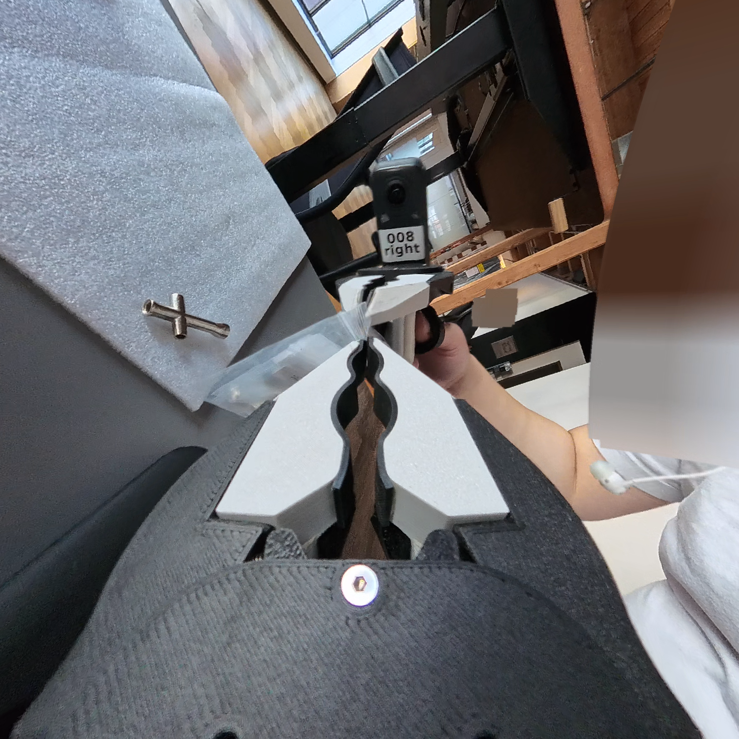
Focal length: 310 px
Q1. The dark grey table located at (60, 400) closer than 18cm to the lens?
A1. Yep

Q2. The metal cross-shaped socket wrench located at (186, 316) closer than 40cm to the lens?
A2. Yep

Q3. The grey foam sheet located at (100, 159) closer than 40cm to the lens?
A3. Yep

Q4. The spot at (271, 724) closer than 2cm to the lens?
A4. Nope

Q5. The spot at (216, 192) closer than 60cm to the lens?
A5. Yep

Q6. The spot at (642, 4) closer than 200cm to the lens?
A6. Nope

